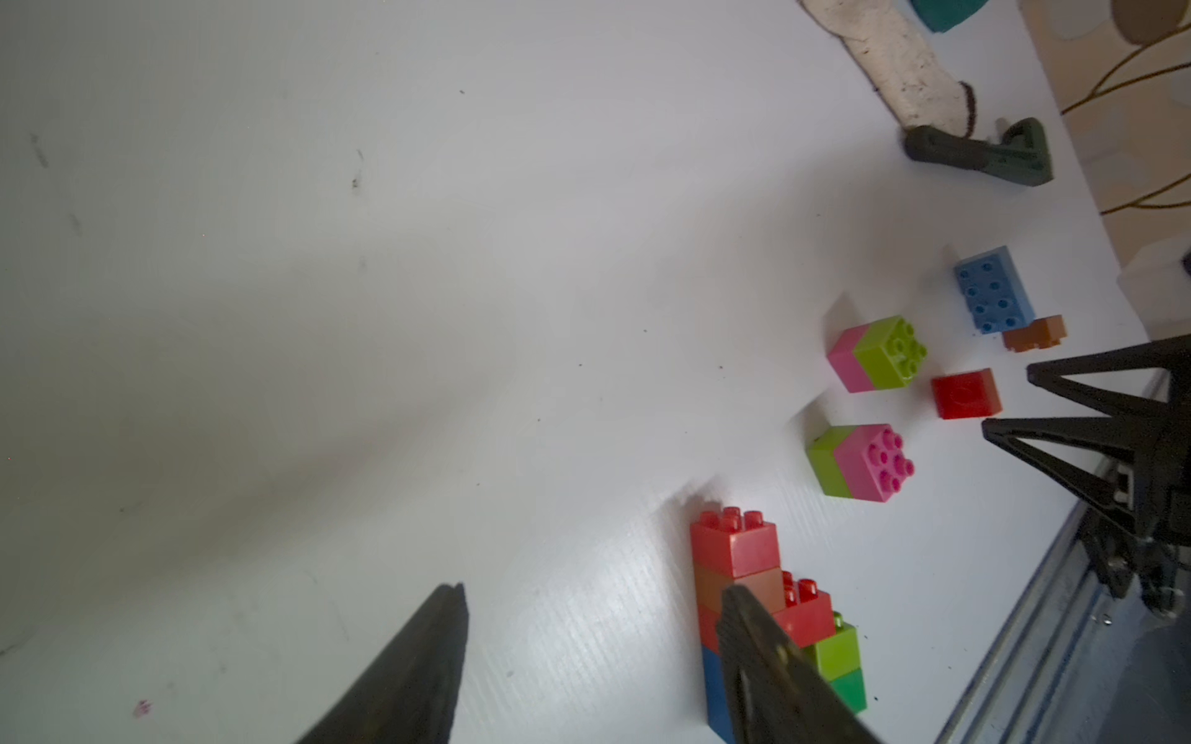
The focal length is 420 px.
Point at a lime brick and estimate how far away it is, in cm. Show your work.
Pixel: (891, 354)
Edges: (864, 370), (915, 337)
Size in the image = sqrt((915 - 864)^2 + (370 - 337)^2) = 61 px
Real size: about 3.7 cm
Depth = focal length * real size / size in the image = 420 * 3.7 / 61 = 25.5 cm
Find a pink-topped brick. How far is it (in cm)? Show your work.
Pixel: (870, 458)
Edges: (844, 476), (902, 450)
Size in the image = sqrt((902 - 844)^2 + (476 - 450)^2) = 64 px
Real size: about 3.7 cm
Depth = focal length * real size / size in the image = 420 * 3.7 / 64 = 24.3 cm
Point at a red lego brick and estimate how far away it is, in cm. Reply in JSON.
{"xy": [965, 396], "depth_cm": 31.8}
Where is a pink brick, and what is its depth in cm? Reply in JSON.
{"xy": [853, 378], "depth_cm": 28.2}
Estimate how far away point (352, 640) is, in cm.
16.0
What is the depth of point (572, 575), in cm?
19.8
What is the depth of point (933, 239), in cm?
36.1
